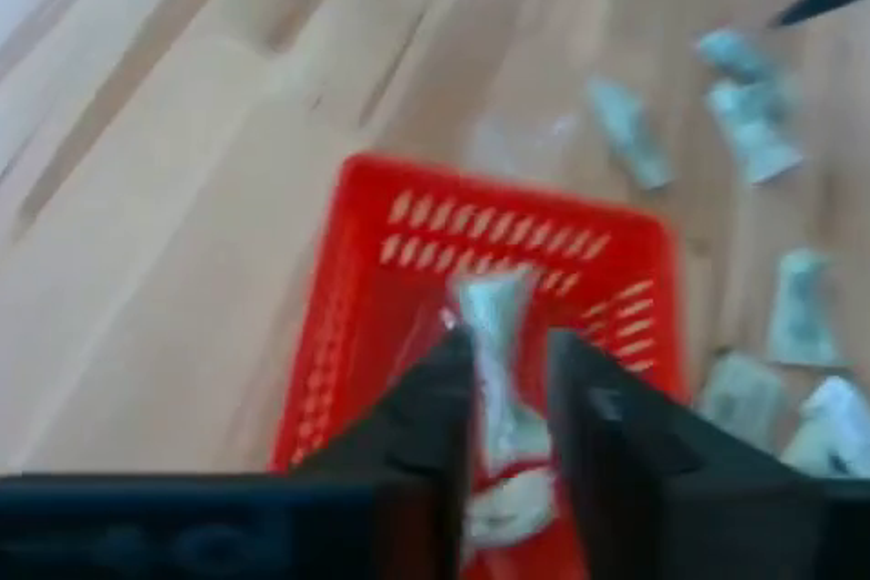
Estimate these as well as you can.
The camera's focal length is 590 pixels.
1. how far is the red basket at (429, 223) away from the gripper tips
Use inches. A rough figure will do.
4 in away.
